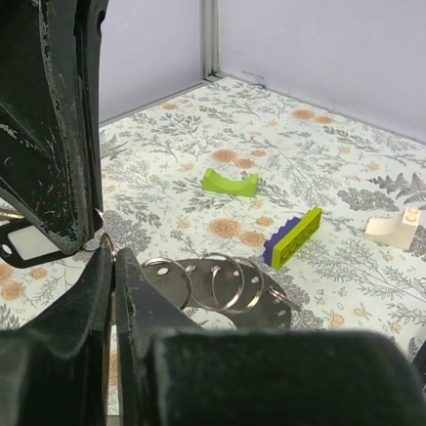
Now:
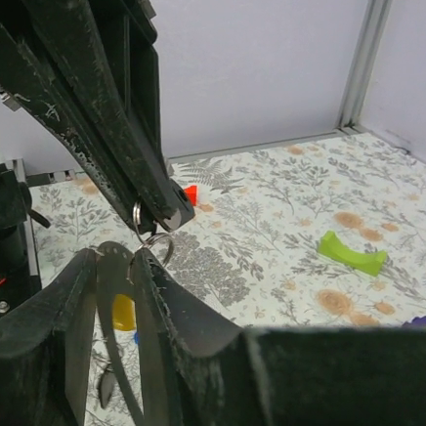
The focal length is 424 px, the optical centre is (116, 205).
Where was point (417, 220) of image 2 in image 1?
[279, 141]
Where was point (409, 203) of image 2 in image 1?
[271, 129]
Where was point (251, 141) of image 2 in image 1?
[128, 107]
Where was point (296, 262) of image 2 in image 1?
[187, 203]
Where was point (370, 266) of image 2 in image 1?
[248, 189]
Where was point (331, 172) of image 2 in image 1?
[203, 118]
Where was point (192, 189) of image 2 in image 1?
hidden
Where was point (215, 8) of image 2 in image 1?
out of view
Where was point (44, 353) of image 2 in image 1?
on the gripper
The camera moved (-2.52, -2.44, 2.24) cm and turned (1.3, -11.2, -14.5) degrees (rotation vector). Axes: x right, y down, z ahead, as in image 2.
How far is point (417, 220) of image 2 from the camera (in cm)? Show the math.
In image 1: (279, 141)
Lens distortion: too large to triangulate
Depth ~ 62.5 cm
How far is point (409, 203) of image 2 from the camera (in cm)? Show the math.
In image 1: (271, 129)
Lens distortion: too large to triangulate
Depth ~ 66.3 cm
